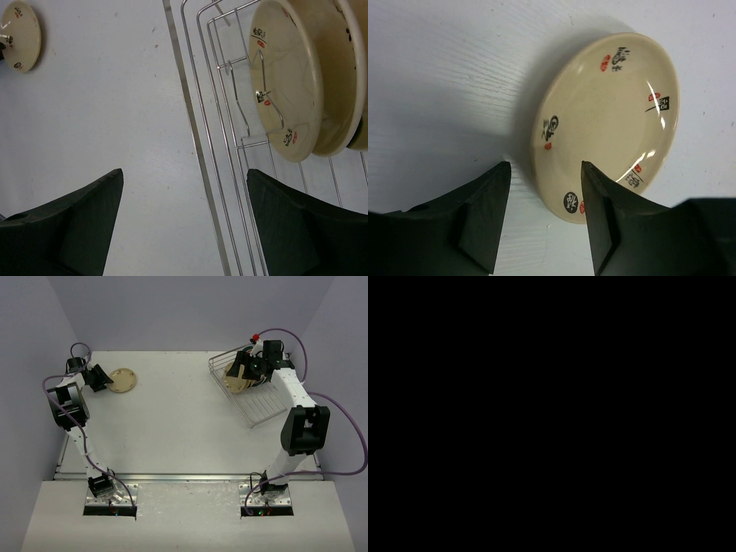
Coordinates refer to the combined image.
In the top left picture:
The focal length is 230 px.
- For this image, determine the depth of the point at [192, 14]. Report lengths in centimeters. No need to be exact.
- Approx. 33 centimeters.
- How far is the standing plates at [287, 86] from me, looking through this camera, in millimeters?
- Approx. 229 millimeters.
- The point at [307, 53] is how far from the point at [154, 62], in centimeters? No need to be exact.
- Approx. 27 centimeters.
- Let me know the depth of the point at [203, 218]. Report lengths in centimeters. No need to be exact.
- Approx. 35 centimeters.
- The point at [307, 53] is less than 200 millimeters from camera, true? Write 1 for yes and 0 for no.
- 1
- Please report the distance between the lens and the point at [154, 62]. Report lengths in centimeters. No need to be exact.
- Approx. 37 centimeters.
